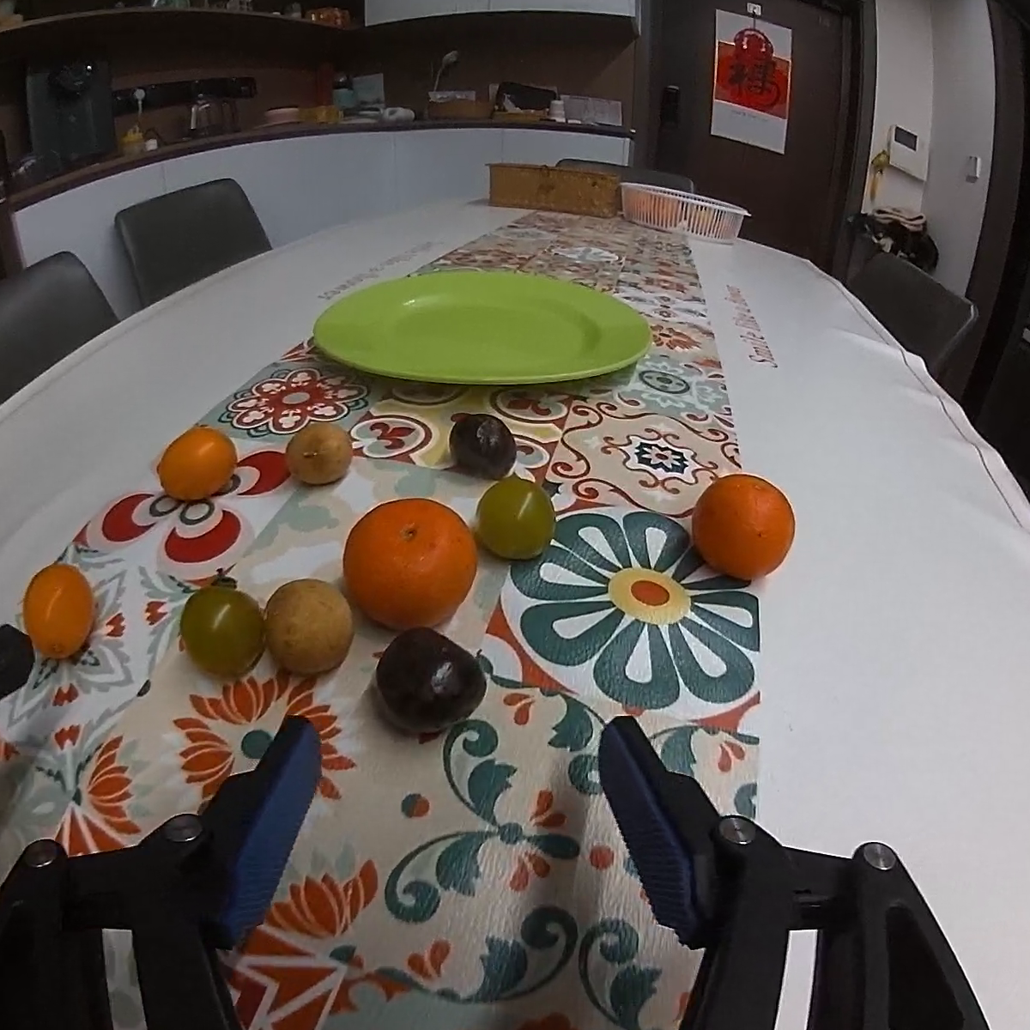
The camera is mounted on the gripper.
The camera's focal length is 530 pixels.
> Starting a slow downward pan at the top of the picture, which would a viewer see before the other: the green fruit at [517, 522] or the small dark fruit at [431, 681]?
the green fruit
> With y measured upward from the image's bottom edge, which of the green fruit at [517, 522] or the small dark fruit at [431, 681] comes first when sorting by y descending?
the green fruit
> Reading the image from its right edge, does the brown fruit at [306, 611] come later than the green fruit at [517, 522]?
yes
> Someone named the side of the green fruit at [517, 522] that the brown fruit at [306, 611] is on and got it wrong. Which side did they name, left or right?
right
